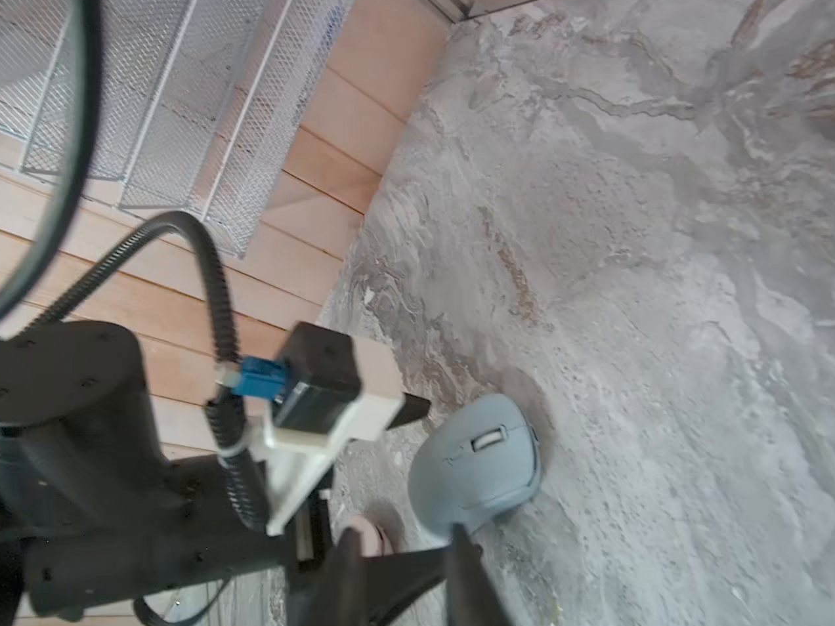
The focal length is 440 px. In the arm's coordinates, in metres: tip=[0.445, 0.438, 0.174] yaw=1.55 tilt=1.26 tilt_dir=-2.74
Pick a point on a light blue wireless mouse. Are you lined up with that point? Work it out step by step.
Light blue wireless mouse: pixel (478, 462)
Spot straight below the gripper: (717, 583)
Gap right in the image ~ -0.107 m
Gap up in the image ~ 0.063 m
Image right, in the arm's axes = (cos(yaw), sin(yaw)) = (cos(1.55), sin(1.55)) = (0.021, 1.000)
Image up, in the arm's axes = (-sin(yaw), cos(yaw)) = (-1.000, 0.021)
Move = gap right * image right + gap up * image up = -0.107 * (0.021, 1.000) + 0.063 * (-1.000, 0.021) = (-0.065, -0.106) m
Target = tip + move = (0.445, 0.438) + (-0.065, -0.106) = (0.380, 0.332) m
Length of the move = sqrt((-0.065)**2 + (-0.106)**2) = 0.124 m
Lined up (within 0.02 m)? 0.124 >= 0.02, so no
